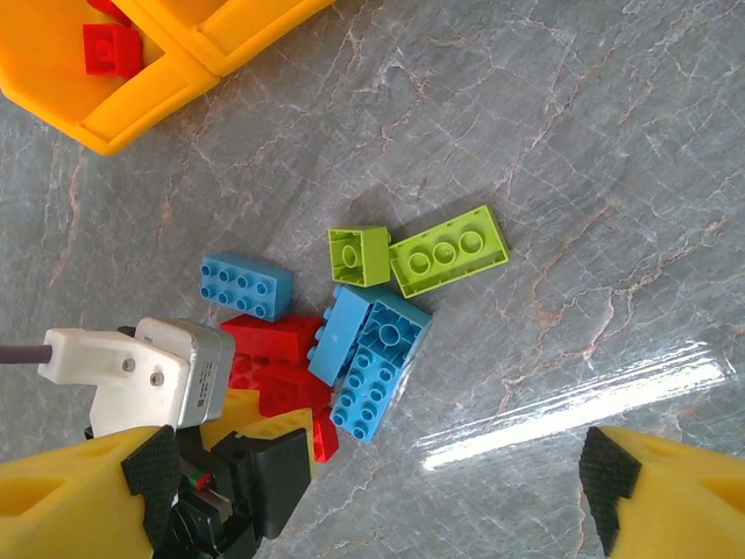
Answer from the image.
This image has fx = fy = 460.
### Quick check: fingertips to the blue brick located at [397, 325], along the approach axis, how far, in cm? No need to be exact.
Still 16 centimetres.

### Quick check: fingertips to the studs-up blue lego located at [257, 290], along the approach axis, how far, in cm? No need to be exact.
Still 20 centimetres.

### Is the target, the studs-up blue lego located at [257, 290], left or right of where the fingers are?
I'd say left.

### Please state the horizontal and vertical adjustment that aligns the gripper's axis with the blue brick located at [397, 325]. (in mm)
To line the gripper up with the blue brick located at [397, 325] in its own frame, it should move 11 millimetres to the right and 68 millimetres down.

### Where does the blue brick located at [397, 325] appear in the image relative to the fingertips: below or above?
In the image, the blue brick located at [397, 325] is above the fingertips.

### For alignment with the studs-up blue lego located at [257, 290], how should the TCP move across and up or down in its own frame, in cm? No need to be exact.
It's 8 centimetres to the left and 7 centimetres down in the gripper's frame.

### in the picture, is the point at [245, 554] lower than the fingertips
Yes.

